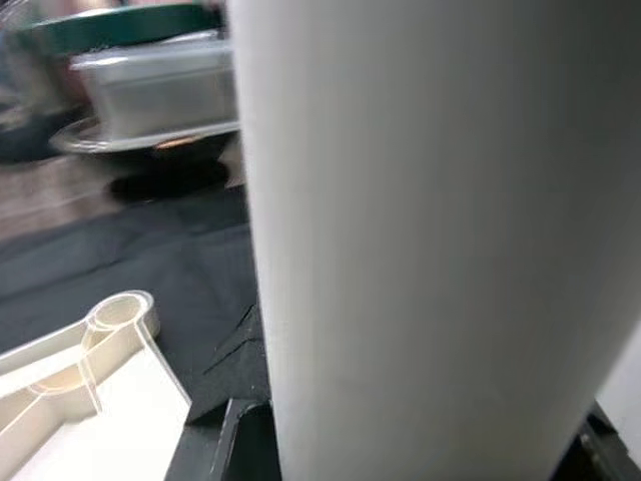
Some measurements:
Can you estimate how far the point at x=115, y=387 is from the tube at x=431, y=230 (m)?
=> Close to 0.313 metres.
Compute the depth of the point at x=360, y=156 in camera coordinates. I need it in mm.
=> I'd say 42 millimetres.
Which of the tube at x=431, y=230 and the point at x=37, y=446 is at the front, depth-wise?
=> The tube at x=431, y=230.
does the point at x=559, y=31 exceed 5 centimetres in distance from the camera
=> no
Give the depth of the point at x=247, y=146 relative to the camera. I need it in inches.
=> Roughly 1.8 inches.
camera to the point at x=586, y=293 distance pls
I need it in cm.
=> 4.7 centimetres, roughly.
